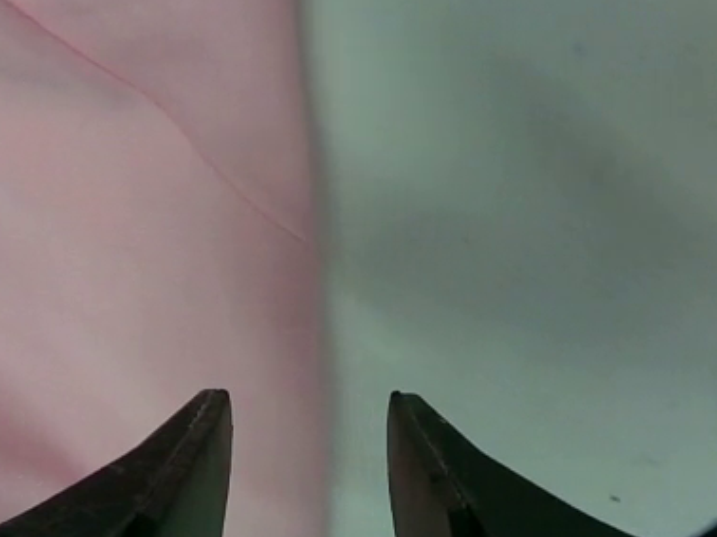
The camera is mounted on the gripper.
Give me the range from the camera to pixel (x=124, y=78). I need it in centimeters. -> Maybe 16.0 cm.
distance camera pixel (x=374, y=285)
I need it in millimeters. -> Roughly 192 mm.
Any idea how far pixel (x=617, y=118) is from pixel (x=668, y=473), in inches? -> Roughly 4.7 in.
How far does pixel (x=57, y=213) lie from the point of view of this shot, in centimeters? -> 17.4 cm.
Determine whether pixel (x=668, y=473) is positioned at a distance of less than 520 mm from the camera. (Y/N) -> Y.
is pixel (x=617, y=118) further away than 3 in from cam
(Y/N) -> Y.
